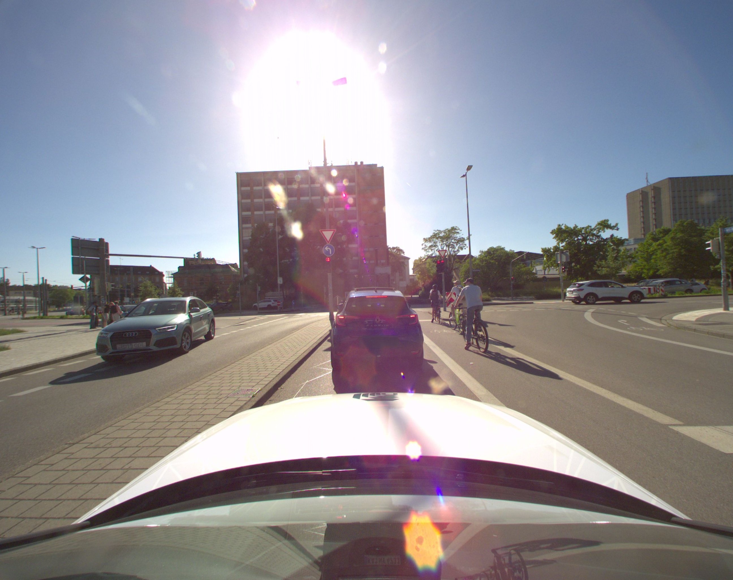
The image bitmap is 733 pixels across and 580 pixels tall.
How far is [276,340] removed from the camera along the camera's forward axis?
26.7 ft

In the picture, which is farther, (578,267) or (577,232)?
(577,232)

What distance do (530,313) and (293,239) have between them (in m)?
43.2

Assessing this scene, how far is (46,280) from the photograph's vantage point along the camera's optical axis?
5378 cm

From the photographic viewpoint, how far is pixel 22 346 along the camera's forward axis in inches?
456

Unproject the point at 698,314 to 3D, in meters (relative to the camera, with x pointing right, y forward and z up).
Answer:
(13.35, 11.22, -1.07)

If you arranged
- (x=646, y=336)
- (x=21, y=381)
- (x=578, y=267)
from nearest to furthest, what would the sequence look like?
(x=21, y=381)
(x=646, y=336)
(x=578, y=267)

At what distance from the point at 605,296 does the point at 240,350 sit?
2250 cm

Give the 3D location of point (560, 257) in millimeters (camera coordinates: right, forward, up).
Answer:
(17352, 25257, 2782)

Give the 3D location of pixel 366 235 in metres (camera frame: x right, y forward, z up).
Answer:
(-1.51, 79.93, 15.18)

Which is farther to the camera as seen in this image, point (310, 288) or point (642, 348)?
point (310, 288)

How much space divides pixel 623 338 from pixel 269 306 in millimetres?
42229

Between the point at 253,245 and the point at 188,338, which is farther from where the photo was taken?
the point at 253,245

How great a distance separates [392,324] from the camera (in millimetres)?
5020

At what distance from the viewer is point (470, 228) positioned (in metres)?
25.6

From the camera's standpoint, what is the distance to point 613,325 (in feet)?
33.7

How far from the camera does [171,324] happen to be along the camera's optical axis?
290 inches

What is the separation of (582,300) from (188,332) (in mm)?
22672

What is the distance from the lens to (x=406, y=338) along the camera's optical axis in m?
4.98

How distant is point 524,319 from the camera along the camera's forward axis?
12761 mm

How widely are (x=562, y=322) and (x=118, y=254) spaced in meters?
28.5

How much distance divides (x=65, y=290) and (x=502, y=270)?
8317 centimetres

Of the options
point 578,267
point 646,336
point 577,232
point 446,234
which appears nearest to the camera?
point 646,336
